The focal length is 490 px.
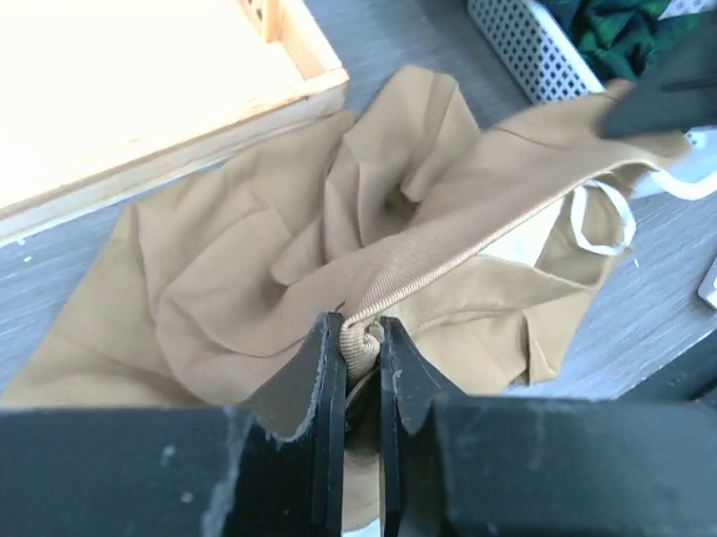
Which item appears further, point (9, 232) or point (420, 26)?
point (420, 26)

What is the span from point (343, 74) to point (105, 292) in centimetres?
25.7

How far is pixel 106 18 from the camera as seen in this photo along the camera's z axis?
1.438ft

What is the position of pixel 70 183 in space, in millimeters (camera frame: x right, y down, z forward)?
(-201, -59, 343)

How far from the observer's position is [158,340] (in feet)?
1.135

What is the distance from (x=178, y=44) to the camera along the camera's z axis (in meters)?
0.446

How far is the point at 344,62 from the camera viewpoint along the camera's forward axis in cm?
48.4

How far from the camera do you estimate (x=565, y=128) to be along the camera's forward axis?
0.284 m

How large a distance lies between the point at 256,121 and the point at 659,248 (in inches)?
16.57

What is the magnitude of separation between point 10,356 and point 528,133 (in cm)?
37.8

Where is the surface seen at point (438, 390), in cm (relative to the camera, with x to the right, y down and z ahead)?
(1.4, 2.2, 8.7)

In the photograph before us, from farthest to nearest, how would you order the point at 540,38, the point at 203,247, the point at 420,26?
the point at 420,26 → the point at 540,38 → the point at 203,247

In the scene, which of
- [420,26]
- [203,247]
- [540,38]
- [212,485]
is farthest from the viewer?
[420,26]

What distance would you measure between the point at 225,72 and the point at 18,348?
28.1cm

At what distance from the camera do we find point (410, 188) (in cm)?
41.2

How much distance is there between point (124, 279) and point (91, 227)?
0.054 meters

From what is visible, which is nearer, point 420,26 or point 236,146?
point 236,146

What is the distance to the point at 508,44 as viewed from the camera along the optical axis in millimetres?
495

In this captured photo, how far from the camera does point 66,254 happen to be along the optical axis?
0.374 metres

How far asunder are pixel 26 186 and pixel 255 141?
0.171 meters

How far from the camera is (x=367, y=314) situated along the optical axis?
0.138 m

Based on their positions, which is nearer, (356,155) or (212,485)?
(212,485)

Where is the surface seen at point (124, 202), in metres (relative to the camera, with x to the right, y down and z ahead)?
(-0.188, -0.053, 0.396)
